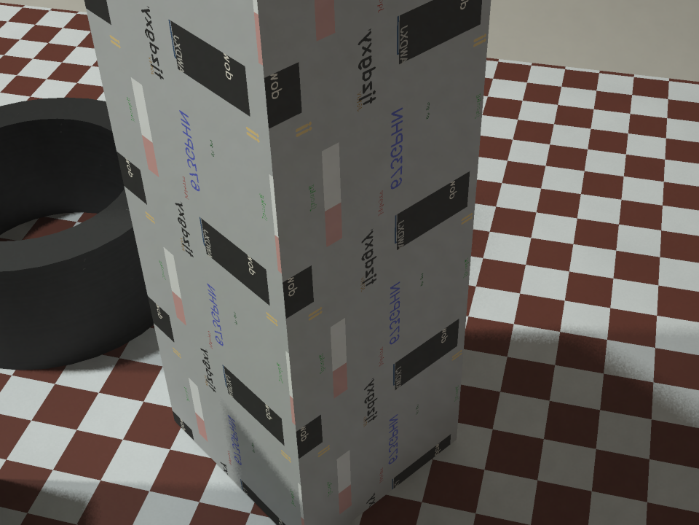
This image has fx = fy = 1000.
Question: Compute the depth difference, the surface at (519, 26) minus the surface at (338, 152).
Answer: Taking the surface at (338, 152) as the reference, the surface at (519, 26) is farther away by 1592mm.

Question: Tell me how far into the scene the surface at (448, 421) sits, measured from the camera.
Answer: The surface at (448, 421) sits 322mm from the camera.

Question: I'm trying to tell which is farther from the camera, the surface at (310, 520) or the surface at (69, 399).
Answer: Between the surface at (310, 520) and the surface at (69, 399), the greater distance from the camera belongs to the surface at (69, 399).

Question: What is the direct line distance between the surface at (255, 442) and the surface at (310, 520)?
Answer: The vector from the surface at (255, 442) to the surface at (310, 520) has a length of 28mm.

Question: If I'm looking through this camera, how far away is the surface at (255, 442)?
Answer: Looking through the camera, the surface at (255, 442) is about 290mm away.

